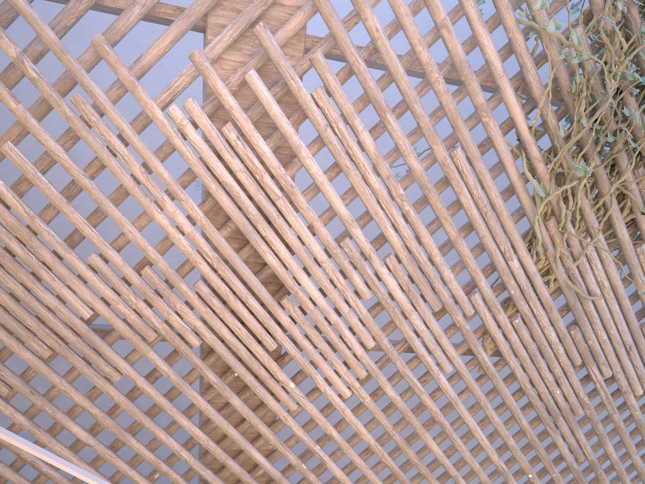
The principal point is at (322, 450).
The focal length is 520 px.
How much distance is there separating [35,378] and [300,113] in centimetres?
230

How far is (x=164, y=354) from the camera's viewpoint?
3.01m

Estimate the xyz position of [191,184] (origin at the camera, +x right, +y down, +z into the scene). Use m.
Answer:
(-0.68, -1.37, 2.67)

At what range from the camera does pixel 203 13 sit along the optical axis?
1233 mm

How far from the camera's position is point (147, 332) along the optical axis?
1.44m

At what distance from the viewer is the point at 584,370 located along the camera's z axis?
11.4ft

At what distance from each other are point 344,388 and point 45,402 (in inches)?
34.7

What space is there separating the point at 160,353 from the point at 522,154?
2.16 meters

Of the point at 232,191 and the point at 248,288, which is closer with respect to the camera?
the point at 232,191

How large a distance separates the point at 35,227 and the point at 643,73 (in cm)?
174

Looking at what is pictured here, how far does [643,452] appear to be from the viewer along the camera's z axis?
12.5 ft

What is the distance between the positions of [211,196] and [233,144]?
15 cm

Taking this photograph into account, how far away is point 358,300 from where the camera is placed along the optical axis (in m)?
1.56

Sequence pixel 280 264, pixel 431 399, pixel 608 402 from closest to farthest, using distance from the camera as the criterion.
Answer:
pixel 280 264 < pixel 431 399 < pixel 608 402

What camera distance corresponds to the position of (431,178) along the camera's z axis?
2.82 m

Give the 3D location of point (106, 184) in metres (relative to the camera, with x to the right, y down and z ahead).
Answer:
(-1.09, -1.34, 2.61)

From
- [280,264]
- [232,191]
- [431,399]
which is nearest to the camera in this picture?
[232,191]

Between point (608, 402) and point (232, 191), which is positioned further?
point (608, 402)

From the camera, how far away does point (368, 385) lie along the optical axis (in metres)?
3.28

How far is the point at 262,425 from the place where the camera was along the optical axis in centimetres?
166

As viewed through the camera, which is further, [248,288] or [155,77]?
[155,77]

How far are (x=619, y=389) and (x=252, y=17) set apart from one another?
5.78 feet

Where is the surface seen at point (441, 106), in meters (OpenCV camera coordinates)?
(0.32, -0.94, 1.41)
